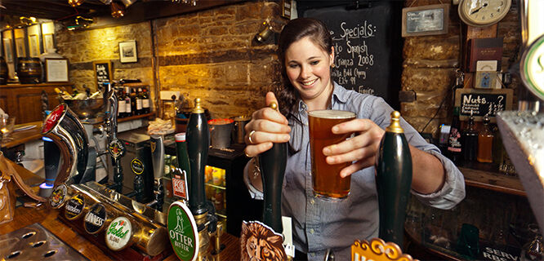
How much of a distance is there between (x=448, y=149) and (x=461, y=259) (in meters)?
0.85

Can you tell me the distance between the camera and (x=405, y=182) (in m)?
0.53

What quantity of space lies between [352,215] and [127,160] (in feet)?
6.51

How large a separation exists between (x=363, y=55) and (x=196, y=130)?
2.81 m

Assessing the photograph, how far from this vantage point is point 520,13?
43 centimetres

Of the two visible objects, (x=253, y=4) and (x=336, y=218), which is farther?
(x=253, y=4)

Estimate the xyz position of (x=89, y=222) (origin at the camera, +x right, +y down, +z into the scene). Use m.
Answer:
(-0.67, 0.34, 1.08)

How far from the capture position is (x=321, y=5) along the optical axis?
3477 millimetres

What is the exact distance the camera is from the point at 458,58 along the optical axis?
8.26 feet

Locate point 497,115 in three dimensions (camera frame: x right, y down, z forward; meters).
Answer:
(0.37, -0.02, 0.48)

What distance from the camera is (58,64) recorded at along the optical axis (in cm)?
548

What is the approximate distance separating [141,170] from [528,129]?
143 cm

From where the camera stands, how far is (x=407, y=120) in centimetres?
278

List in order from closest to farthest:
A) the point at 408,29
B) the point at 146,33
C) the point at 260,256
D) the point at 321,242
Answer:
the point at 260,256
the point at 321,242
the point at 408,29
the point at 146,33

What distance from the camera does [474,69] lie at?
93.5 inches

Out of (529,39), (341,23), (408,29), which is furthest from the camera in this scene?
(341,23)

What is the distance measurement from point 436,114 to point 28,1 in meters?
5.29

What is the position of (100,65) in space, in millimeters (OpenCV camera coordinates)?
(-3096, -1169, 5281)

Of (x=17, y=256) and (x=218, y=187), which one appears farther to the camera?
(x=218, y=187)

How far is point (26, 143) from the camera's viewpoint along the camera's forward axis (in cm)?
289

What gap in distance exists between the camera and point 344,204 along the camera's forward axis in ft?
4.45

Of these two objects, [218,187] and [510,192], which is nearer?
[510,192]

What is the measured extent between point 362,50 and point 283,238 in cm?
292
